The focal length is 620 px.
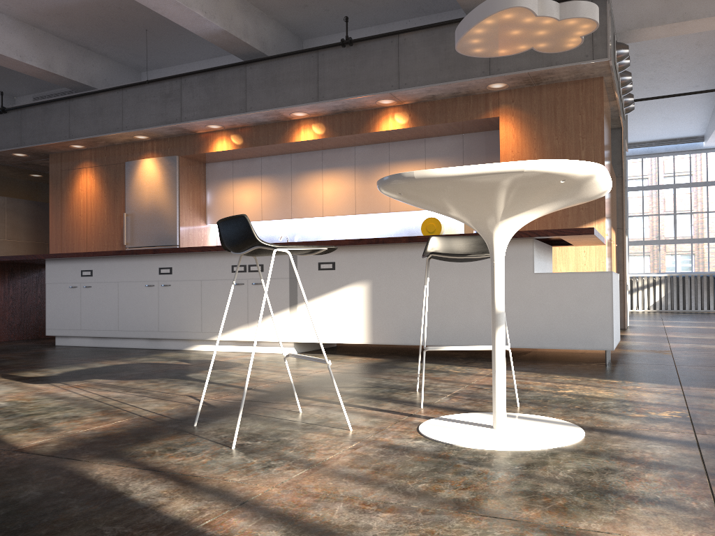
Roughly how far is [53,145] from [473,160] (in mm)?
6125

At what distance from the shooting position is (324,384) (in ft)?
11.7

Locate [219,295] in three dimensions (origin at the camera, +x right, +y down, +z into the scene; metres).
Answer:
(-1.50, 0.13, 5.64)

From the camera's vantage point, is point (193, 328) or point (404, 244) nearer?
point (404, 244)

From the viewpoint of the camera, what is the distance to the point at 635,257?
48.5ft

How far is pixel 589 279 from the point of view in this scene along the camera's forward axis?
4.36 meters

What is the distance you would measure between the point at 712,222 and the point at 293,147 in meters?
10.6

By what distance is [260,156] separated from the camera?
28.3 feet

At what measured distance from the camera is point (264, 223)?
891 centimetres

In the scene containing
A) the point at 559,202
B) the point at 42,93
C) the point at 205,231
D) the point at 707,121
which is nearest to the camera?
the point at 559,202

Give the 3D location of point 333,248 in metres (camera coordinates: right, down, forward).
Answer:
(-0.20, -0.13, 2.46)

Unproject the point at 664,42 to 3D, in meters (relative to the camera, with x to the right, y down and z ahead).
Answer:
(3.92, -3.34, 8.65)

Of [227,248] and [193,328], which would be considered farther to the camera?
[193,328]

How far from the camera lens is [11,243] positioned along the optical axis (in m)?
10.1

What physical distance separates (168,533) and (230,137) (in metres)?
7.42

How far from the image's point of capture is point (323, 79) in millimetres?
7085

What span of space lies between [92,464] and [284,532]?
90cm

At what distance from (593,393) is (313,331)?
2667mm

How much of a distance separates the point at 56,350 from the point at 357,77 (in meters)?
4.22

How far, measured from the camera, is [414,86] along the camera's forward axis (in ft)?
21.8

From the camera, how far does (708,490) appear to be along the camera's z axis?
1.64m

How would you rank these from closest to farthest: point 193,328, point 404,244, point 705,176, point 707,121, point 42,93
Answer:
1. point 404,244
2. point 193,328
3. point 42,93
4. point 707,121
5. point 705,176

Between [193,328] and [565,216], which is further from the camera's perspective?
[565,216]
